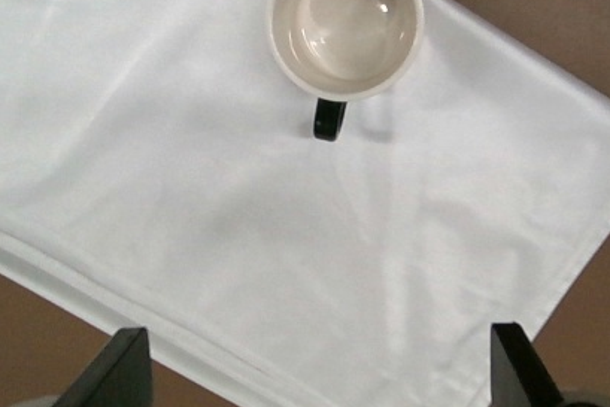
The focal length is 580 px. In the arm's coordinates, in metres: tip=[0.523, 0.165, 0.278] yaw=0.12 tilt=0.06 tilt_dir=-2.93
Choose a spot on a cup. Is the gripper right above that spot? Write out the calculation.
Cup: at (345, 5)
Going straight down, the gripper lands at: (365, 158)
Offset right in the picture ≈ -0.014 m
Offset up in the picture ≈ 0.113 m
Picture right, in the arm's axes = (cos(yaw), sin(yaw)) = (cos(0.12), sin(0.12)) = (0.993, 0.120)
Picture up, in the arm's axes = (-sin(yaw), cos(yaw)) = (-0.120, 0.993)
Move = offset right · picture right + offset up · picture up = -0.014 · (0.993, 0.120) + 0.113 · (-0.120, 0.993) = (-0.027, 0.111) m
New position = tip + move = (0.523, 0.165) + (-0.027, 0.111) = (0.496, 0.276) m
Length of the move = √((-0.027)² + 0.111²) = 0.114 m
Lined up (within 0.02 m)? 0.114 ≥ 0.02, so no
